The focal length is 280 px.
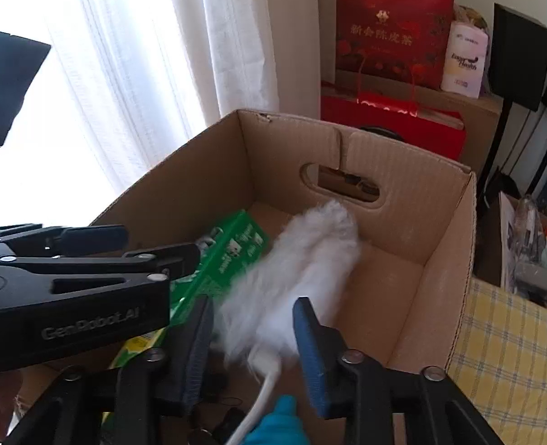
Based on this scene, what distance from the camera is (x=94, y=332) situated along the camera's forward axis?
0.07 meters

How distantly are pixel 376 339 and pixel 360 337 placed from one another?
17mm

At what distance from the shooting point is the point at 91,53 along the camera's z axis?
7.42 inches

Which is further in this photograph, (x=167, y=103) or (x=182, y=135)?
(x=182, y=135)

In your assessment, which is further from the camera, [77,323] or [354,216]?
[354,216]

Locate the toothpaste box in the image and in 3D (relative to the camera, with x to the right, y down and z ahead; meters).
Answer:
(223, 264), at (-0.047, 0.040, 0.257)

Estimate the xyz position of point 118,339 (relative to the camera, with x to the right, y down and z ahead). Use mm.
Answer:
(-50, 38, 75)

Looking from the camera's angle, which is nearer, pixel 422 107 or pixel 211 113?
pixel 211 113

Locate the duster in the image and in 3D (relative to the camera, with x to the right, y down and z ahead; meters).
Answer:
[299, 278], at (0.023, 0.048, 0.237)

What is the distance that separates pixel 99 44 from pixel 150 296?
0.834 ft

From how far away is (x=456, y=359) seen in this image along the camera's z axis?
220 millimetres

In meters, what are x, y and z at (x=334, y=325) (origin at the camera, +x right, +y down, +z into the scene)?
(0.062, 0.101, 0.259)

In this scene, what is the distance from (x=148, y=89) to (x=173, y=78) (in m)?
0.07

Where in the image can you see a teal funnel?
[277, 441]

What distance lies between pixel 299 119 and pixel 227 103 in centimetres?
8.9

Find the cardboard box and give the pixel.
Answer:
(432,256)

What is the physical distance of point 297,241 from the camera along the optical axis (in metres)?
0.27

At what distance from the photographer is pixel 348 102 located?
1.542ft

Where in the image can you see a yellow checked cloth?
(521, 364)

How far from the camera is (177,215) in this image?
0.27 m

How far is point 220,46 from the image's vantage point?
0.23 m

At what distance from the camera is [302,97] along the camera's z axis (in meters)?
0.34
